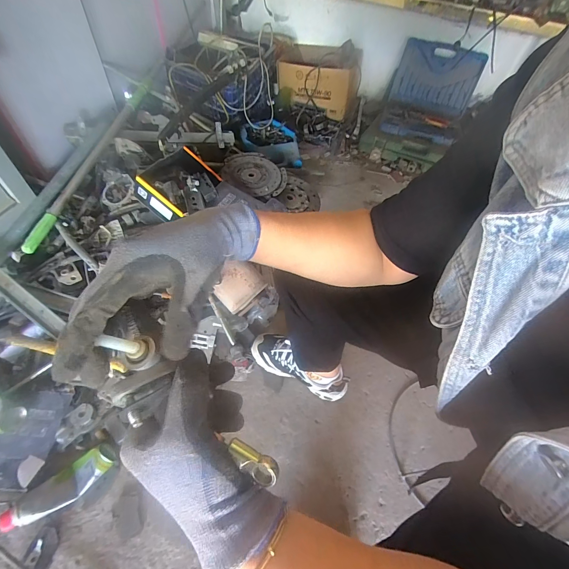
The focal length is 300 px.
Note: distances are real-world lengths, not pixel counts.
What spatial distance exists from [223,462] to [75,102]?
4.003 ft

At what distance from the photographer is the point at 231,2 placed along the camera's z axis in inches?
58.87

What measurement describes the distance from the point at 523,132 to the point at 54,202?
110.6cm

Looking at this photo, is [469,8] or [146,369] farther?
[469,8]

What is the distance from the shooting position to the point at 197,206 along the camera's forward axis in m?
0.916

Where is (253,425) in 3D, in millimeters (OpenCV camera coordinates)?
(-75, 344, 740)

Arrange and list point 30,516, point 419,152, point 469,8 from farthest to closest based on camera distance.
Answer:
point 419,152 > point 469,8 > point 30,516

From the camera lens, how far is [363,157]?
1.429 metres

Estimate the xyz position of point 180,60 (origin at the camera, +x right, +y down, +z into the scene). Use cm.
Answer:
(-41.5, -88.9, 121.9)

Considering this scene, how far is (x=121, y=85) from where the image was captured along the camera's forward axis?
1111 millimetres

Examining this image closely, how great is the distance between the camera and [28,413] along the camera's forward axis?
65.2cm

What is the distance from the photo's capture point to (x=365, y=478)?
0.699 metres

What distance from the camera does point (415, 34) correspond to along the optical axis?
1.435 m

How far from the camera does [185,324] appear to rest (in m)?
0.209

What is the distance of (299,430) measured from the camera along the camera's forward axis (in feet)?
2.449

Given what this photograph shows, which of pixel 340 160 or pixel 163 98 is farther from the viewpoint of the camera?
pixel 340 160

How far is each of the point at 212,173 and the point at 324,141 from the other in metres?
0.712

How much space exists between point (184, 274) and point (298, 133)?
54.73 inches

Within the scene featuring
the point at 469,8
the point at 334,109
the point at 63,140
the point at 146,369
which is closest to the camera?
the point at 146,369

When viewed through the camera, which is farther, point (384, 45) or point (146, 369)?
point (384, 45)

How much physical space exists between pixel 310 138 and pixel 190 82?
0.560 meters

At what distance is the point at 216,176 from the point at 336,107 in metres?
0.892

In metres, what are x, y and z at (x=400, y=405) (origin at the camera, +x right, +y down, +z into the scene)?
(0.304, 0.317, 0.792)
